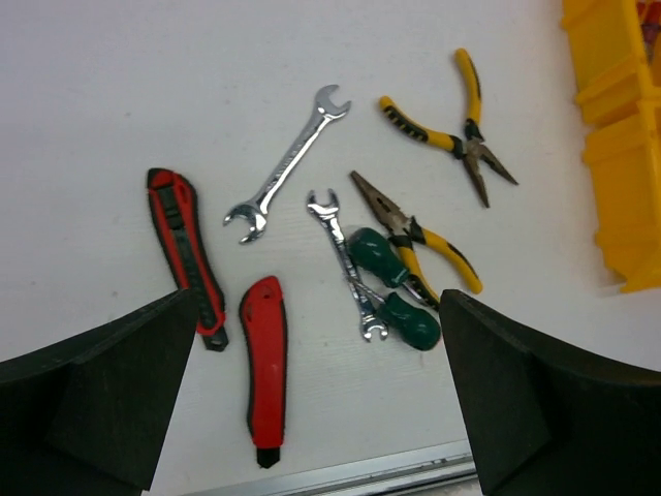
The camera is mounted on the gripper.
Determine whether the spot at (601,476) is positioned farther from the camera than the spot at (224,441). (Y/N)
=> N.
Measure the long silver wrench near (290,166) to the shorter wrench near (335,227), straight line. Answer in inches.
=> Around 2.7 inches.
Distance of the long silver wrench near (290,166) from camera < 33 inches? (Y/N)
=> Y.
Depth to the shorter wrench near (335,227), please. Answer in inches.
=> Around 14.5 inches.
